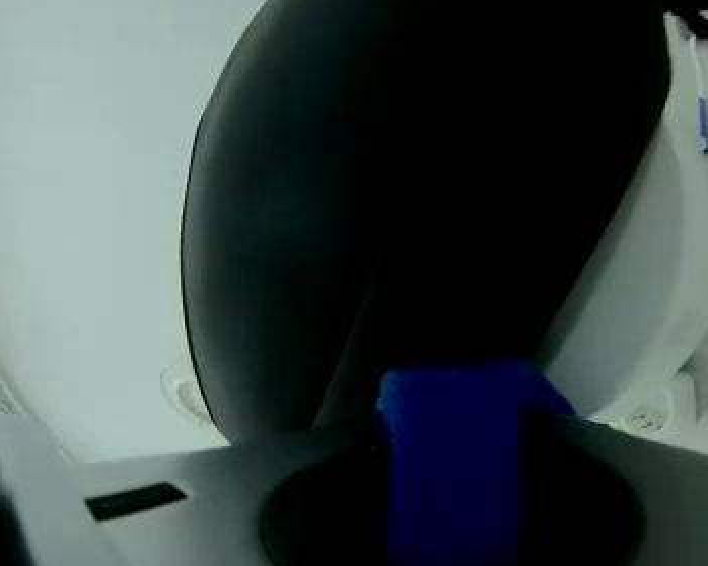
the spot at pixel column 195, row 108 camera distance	74.5 cm.
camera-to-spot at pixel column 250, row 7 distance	57.3 cm.
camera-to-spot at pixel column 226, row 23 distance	59.8 cm.
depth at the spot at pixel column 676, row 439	29.7 cm.
